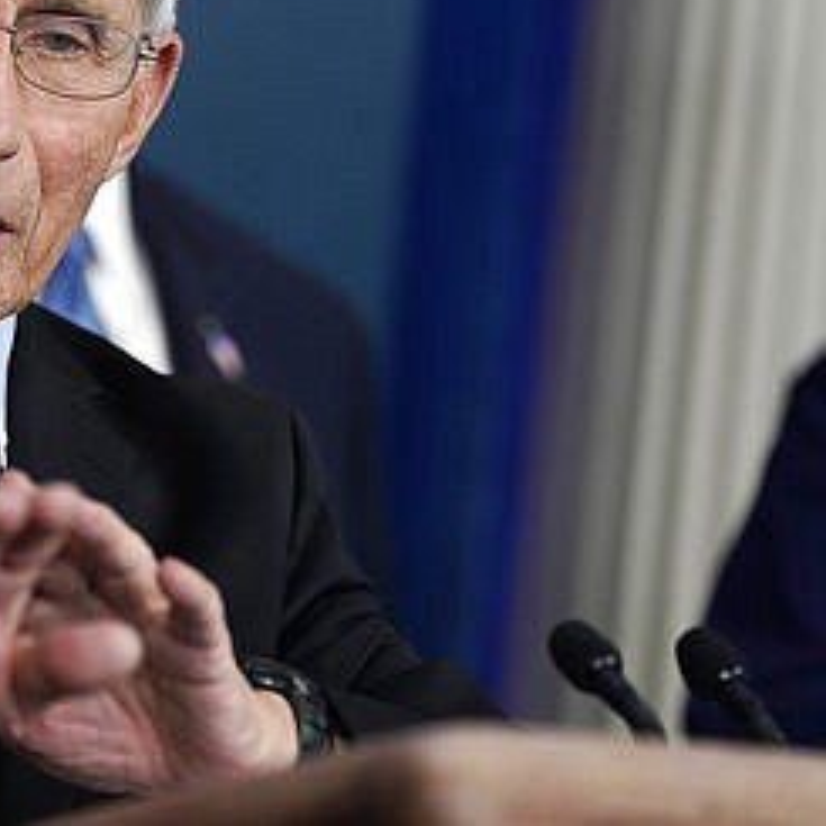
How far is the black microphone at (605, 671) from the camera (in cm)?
331.9
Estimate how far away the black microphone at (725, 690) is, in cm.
332.8
